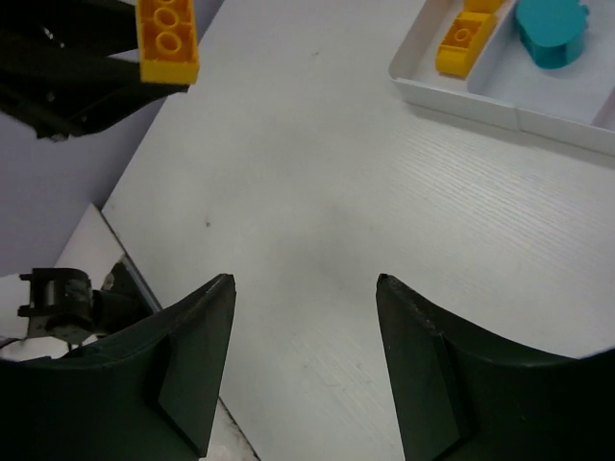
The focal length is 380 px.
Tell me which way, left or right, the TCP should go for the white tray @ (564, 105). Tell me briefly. Right for the white tray.
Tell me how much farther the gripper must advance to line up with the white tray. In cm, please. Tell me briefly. About 20.1cm along the axis.
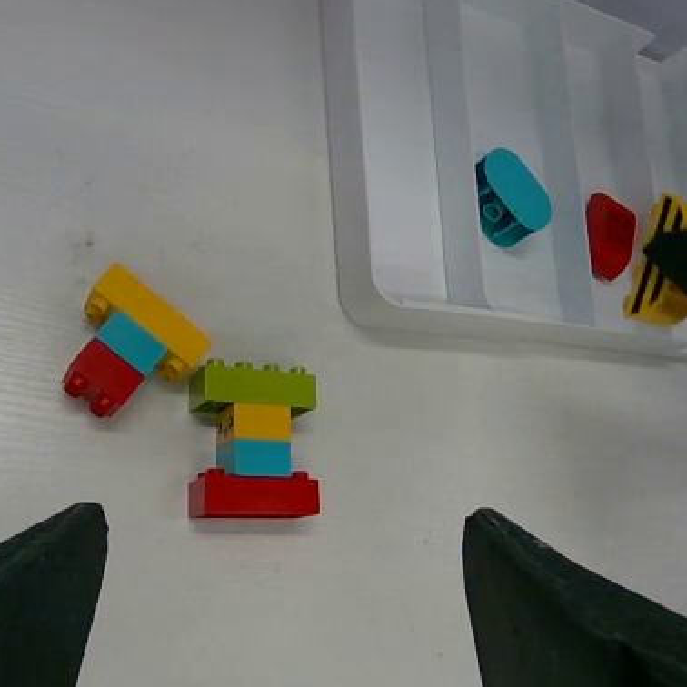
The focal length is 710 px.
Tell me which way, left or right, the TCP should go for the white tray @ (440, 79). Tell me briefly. Right for the white tray.
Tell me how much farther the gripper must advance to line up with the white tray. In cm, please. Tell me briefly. About 42.7cm along the axis.
